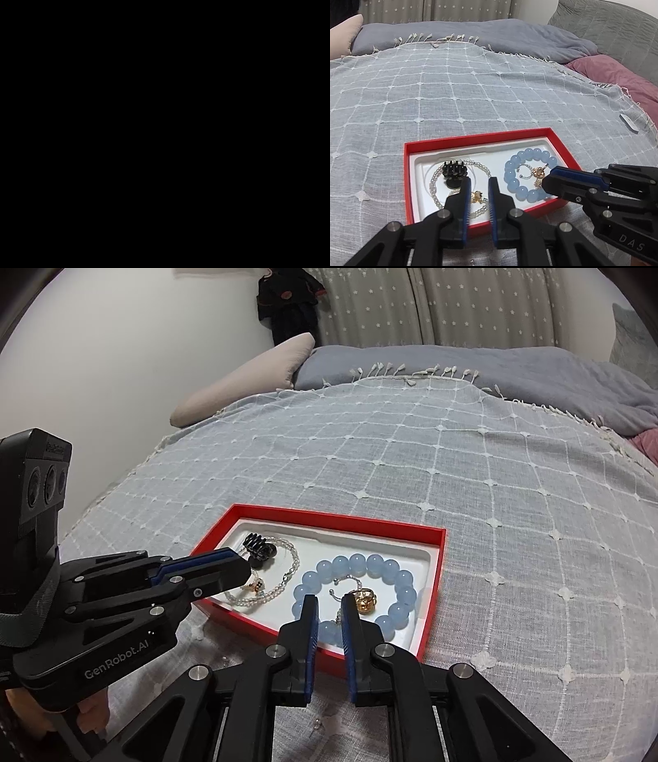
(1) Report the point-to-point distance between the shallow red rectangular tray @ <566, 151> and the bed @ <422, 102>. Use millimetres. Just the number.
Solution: 258
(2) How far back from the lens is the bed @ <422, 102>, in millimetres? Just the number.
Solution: 285
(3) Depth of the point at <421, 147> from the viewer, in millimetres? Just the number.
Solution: 150
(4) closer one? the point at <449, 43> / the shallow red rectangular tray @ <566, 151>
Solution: shallow red rectangular tray @ <566, 151>
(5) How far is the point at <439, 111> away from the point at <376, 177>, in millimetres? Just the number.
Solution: 157
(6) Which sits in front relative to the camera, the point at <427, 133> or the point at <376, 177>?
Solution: point at <376, 177>
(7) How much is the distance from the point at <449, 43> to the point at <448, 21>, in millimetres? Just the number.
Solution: 1668
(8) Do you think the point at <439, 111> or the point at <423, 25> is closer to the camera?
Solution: point at <439, 111>
